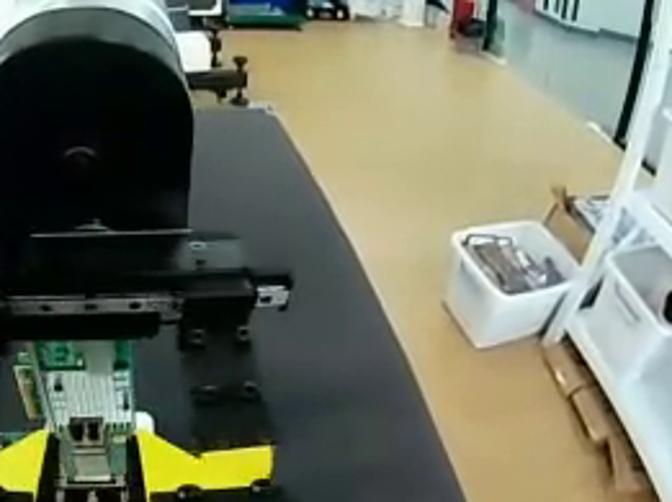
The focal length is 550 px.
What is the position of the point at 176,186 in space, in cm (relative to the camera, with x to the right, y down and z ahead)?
(-4.9, -2.0, 16.4)

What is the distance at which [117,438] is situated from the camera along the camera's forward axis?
17.9 centimetres

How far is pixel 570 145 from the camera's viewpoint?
9.480ft

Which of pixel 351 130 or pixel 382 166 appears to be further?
pixel 351 130

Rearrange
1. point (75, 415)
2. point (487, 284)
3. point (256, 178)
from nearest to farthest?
1. point (75, 415)
2. point (256, 178)
3. point (487, 284)

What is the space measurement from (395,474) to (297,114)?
2.386m

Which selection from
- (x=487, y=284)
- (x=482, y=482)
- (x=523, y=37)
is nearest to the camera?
(x=482, y=482)

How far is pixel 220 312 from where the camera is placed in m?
0.130

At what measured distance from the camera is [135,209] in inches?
6.45

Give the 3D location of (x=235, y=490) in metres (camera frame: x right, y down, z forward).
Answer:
(-0.015, 0.041, 0.087)

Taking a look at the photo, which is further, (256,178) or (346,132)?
(346,132)

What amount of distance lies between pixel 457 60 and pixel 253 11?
1507mm

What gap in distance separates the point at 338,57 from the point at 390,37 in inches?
31.89

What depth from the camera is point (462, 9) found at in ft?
13.390

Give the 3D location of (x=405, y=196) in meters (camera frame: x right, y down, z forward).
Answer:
(0.283, -0.206, 2.151)

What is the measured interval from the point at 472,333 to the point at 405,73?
2.174 metres

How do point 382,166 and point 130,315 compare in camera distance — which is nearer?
point 130,315

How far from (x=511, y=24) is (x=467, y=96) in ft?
4.548

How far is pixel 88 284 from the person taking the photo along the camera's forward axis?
0.142 metres

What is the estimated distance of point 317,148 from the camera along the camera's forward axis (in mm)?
2365

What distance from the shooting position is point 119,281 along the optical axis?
147mm

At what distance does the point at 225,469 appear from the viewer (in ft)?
0.316

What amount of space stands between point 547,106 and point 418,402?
131.39 inches
